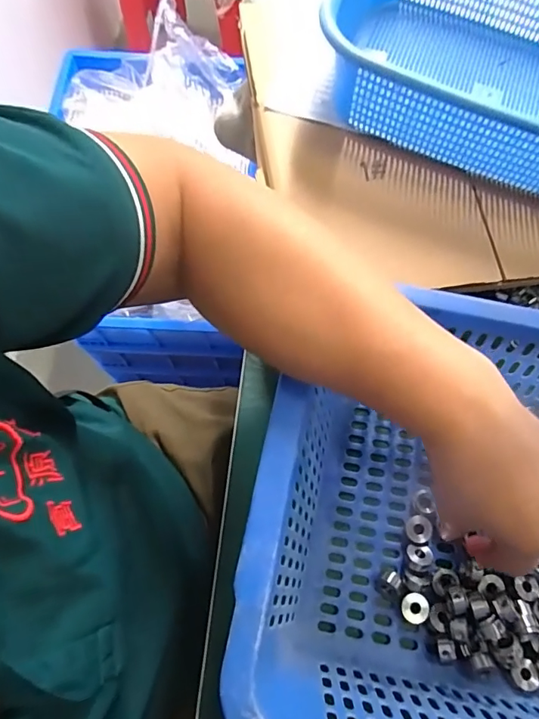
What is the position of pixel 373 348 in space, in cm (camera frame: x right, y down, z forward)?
(5.4, -0.3, 22.8)

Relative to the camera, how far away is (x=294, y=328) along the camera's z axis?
243mm

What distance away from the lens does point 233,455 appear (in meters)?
0.373

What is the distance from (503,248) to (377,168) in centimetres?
12.1

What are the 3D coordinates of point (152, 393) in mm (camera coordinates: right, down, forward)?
(-127, 45, 537)

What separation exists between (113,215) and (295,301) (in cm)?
9.4

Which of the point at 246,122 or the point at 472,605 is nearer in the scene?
the point at 472,605

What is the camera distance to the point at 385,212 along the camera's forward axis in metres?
0.378

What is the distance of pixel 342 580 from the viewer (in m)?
0.326

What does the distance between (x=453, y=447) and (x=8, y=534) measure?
0.204m

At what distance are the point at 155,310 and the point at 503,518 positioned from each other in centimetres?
70.7

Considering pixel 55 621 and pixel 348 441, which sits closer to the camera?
pixel 55 621

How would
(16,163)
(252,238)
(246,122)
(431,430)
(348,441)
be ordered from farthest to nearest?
(246,122), (348,441), (252,238), (431,430), (16,163)

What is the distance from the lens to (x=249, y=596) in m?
0.226

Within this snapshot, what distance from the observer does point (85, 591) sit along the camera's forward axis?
0.743ft

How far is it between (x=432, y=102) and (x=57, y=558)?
0.370 meters

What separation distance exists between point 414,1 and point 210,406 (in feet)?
1.429

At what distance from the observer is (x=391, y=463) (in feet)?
1.188

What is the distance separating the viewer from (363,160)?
396 mm

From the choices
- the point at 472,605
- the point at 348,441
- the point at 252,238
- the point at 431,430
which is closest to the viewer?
the point at 431,430

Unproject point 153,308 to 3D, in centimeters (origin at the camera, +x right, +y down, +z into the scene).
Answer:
(-19.2, -7.9, 84.4)

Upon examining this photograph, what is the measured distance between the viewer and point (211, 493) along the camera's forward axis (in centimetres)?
47.3

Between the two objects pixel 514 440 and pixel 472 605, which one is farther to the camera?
pixel 472 605
